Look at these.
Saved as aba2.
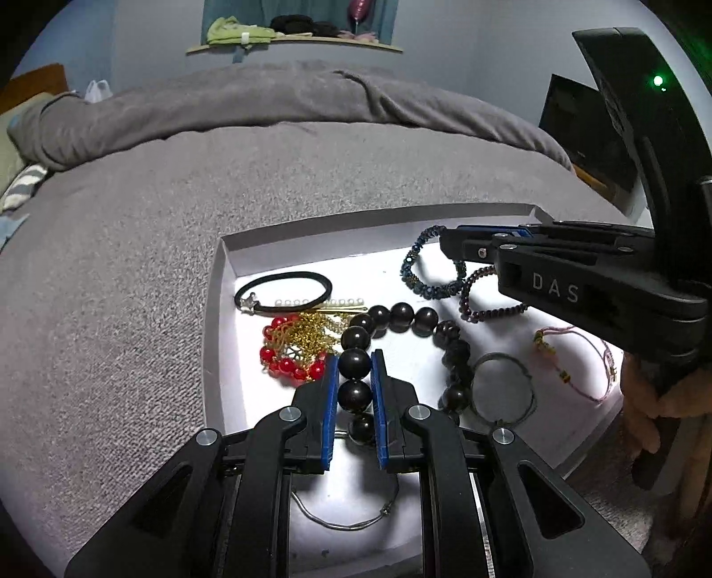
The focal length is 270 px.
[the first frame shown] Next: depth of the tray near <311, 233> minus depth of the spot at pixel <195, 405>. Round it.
7 cm.
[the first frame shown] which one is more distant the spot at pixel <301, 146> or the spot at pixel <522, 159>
The spot at pixel <522, 159>.
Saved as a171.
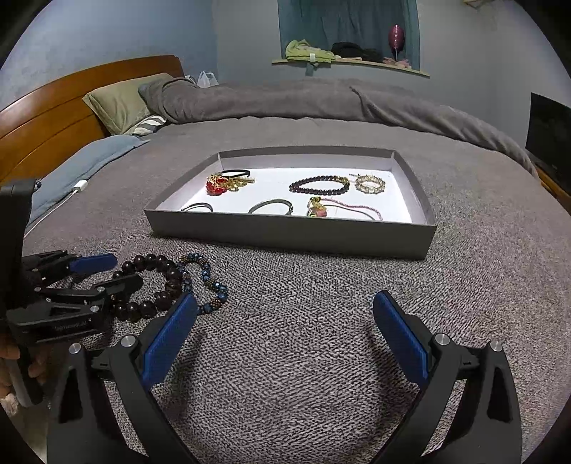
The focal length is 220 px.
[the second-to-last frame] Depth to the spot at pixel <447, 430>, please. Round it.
7 cm.
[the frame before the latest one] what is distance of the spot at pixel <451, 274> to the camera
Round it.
20 cm.
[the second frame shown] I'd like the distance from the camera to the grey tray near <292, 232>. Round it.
18 cm.
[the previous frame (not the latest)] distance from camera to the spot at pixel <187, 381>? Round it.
12 cm.
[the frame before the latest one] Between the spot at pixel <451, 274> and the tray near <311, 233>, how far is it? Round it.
11 cm.
